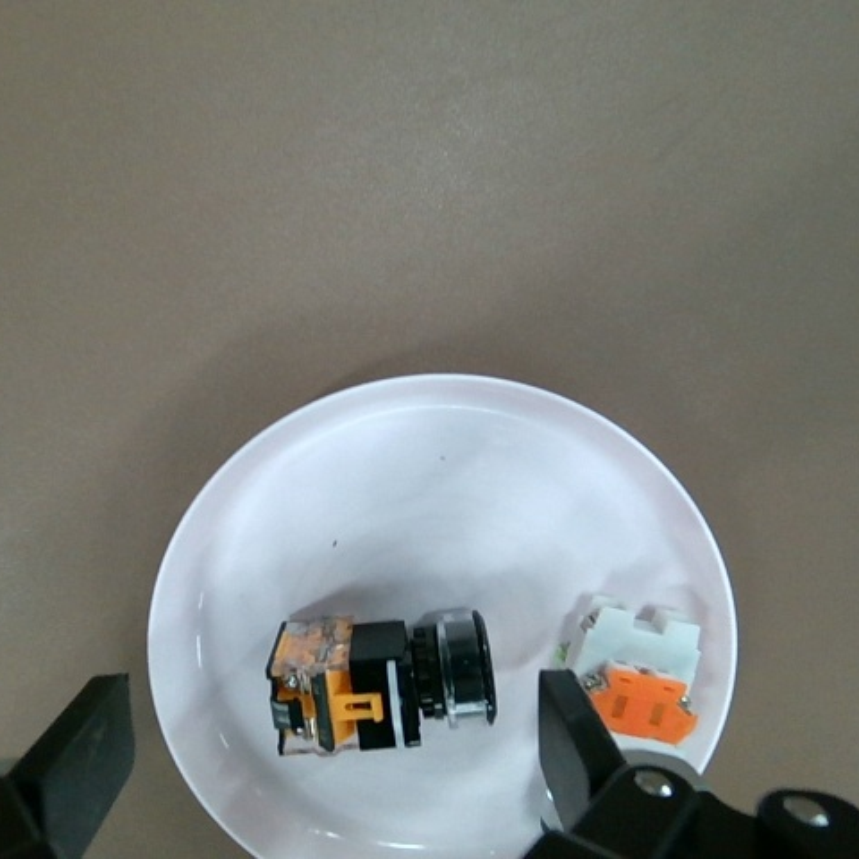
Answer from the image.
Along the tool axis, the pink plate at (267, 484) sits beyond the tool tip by 2.5 inches.
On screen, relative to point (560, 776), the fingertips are higher.
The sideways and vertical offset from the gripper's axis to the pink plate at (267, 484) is 1.0 inches left and 1.4 inches up.
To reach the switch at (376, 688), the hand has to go right.
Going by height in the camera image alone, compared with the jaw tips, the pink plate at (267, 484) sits higher.
